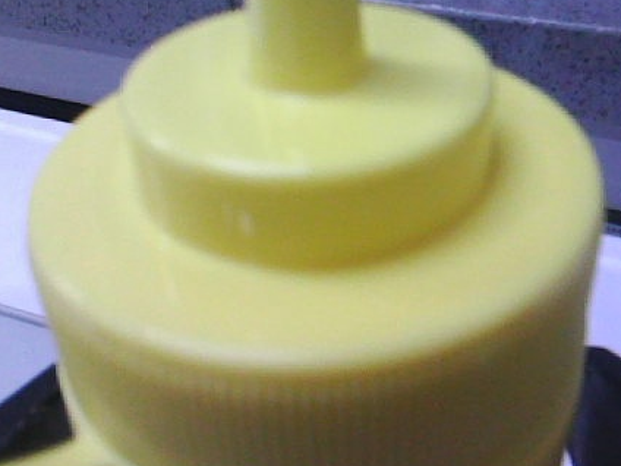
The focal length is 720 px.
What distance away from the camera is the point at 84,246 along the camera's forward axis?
0.069 m

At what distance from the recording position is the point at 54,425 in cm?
9.8

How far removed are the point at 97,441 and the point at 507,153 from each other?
5.2 cm

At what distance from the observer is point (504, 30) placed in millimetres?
285

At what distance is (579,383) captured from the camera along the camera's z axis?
0.286 ft

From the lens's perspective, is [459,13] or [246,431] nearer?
[246,431]

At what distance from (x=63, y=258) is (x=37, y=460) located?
4.0 centimetres

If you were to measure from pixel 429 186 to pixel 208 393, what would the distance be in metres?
0.025

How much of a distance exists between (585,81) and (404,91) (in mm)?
241

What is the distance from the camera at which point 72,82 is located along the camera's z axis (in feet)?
1.384

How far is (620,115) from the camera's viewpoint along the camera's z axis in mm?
284

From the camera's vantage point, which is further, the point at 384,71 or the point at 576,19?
the point at 576,19

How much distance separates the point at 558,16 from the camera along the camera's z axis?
28.0 centimetres

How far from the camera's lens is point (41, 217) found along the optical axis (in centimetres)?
7.3

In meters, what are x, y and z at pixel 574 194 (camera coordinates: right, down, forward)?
(0.027, -0.004, 0.072)

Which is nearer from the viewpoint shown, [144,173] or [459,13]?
[144,173]

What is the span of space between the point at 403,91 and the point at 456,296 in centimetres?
2.1

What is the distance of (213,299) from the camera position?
0.205 ft

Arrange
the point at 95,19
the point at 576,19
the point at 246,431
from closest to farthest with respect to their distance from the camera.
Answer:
1. the point at 246,431
2. the point at 576,19
3. the point at 95,19

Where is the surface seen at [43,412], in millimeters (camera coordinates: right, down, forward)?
(-34, 23, 96)

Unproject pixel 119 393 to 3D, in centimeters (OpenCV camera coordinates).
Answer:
(-1.7, 1.4, 6.5)

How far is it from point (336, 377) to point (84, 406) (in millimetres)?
31

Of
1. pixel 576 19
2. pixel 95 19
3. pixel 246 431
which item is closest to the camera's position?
pixel 246 431
